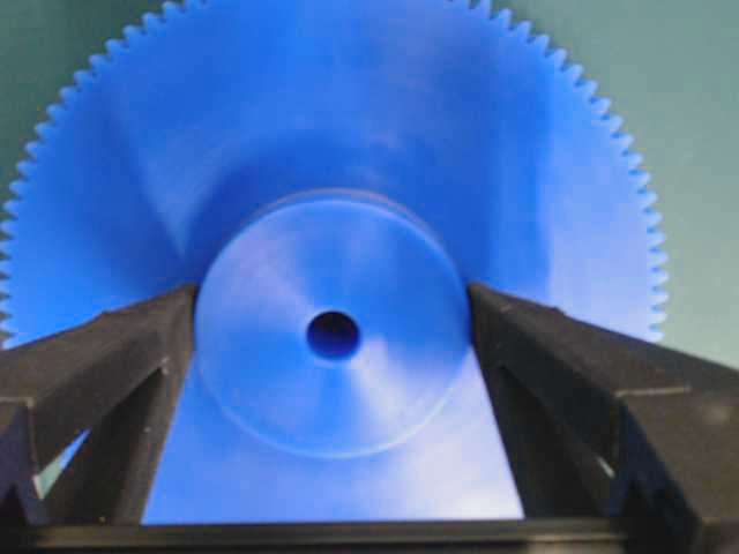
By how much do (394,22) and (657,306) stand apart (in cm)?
9.2

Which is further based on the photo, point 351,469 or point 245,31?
point 351,469

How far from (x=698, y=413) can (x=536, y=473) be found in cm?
4.8

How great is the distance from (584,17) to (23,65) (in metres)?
0.122

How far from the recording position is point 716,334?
0.183 meters

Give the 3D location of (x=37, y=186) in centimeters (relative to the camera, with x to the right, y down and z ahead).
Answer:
(-7.0, -1.9, 16.2)

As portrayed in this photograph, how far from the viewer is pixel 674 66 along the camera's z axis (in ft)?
0.529

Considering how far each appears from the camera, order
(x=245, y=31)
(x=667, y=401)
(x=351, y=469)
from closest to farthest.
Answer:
1. (x=667, y=401)
2. (x=245, y=31)
3. (x=351, y=469)

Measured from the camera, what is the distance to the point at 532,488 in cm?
13.0

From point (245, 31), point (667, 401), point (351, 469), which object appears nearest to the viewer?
point (667, 401)

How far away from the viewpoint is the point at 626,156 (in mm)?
163

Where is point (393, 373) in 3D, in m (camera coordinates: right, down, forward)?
(0.009, 0.024, 0.173)

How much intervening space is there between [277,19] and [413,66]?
0.098 ft

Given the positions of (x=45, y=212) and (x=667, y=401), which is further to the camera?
(x=45, y=212)

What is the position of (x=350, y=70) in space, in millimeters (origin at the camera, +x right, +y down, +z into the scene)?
(-1, -42, 154)

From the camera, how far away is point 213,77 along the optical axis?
6.07 inches

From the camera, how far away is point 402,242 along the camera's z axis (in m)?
0.168

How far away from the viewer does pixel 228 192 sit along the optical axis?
0.550 ft

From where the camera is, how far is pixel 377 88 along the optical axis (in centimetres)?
15.5

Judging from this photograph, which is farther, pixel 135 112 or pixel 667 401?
pixel 135 112

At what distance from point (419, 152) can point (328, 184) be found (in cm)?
2.2

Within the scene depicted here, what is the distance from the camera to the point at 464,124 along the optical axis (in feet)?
0.520
